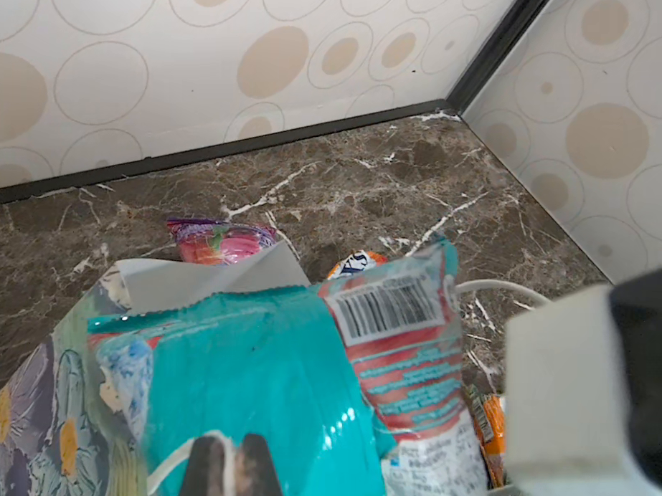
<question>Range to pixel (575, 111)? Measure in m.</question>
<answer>I'd estimate 0.813 m.</answer>
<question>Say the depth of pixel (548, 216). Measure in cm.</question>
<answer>Its depth is about 80.7 cm.</answer>
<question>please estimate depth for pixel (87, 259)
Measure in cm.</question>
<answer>About 46.2 cm from the camera.</answer>
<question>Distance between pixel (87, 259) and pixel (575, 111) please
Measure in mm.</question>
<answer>Just about 738 mm.</answer>
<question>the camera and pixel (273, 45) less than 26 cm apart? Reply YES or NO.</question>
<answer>NO</answer>
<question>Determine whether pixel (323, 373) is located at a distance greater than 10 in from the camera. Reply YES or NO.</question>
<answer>NO</answer>
